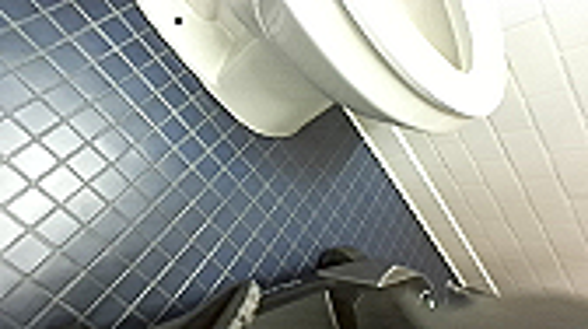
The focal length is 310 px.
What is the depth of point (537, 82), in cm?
63.8
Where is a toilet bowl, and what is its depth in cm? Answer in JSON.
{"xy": [393, 57], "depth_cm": 35.9}
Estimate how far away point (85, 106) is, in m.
0.558
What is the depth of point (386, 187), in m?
1.019
